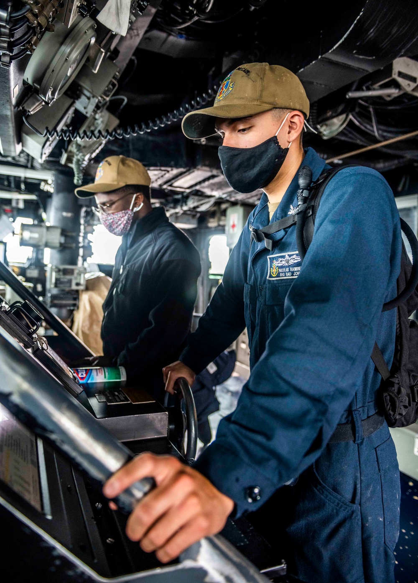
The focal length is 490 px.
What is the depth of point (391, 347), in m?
0.838
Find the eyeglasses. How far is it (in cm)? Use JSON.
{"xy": [109, 204], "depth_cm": 155.9}
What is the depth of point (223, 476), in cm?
61.0
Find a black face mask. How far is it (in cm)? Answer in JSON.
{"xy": [252, 164], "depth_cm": 96.1}
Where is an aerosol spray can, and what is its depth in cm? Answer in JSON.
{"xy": [101, 377], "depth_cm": 116.7}
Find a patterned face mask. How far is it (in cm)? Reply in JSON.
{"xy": [119, 220], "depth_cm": 157.9}
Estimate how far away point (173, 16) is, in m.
1.433
